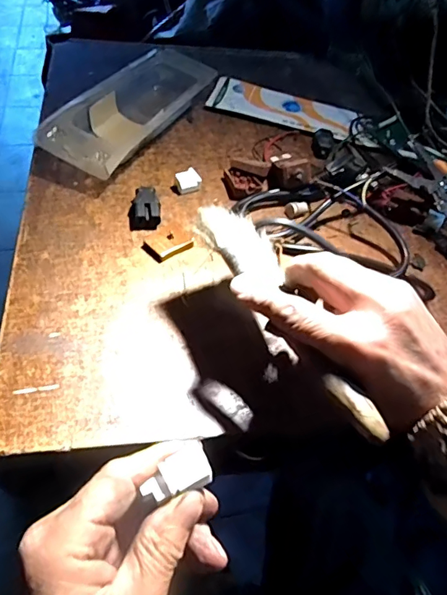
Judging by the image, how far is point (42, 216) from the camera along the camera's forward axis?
0.425 meters

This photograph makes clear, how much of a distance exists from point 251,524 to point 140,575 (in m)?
0.764

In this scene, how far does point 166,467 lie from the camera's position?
8.96 inches

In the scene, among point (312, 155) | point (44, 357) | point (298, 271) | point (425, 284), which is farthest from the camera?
point (312, 155)

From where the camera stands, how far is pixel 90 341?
350 millimetres

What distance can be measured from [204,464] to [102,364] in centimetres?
13.7

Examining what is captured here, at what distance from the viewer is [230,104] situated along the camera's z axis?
592mm

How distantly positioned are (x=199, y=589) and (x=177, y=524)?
1.044 feet

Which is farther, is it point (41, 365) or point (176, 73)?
point (176, 73)

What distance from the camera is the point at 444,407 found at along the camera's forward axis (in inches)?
10.61

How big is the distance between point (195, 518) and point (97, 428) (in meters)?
0.109

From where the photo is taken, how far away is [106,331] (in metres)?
0.358

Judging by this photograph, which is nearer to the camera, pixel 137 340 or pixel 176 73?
pixel 137 340

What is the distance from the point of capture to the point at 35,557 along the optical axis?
0.637ft

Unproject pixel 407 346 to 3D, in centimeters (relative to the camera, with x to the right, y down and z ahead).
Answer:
(10.7, 2.8, 26.8)

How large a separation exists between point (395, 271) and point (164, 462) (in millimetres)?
304

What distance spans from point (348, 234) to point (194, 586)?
15.55 inches

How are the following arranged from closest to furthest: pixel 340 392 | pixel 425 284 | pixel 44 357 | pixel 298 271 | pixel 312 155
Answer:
pixel 340 392
pixel 298 271
pixel 44 357
pixel 425 284
pixel 312 155

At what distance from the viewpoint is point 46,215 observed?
0.427 m

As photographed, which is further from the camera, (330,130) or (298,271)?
(330,130)

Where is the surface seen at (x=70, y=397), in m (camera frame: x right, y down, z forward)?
(-0.105, 0.069, 0.320)

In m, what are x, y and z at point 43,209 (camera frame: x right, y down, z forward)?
(-0.167, -0.082, 0.431)

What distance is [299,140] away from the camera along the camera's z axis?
57.0 cm
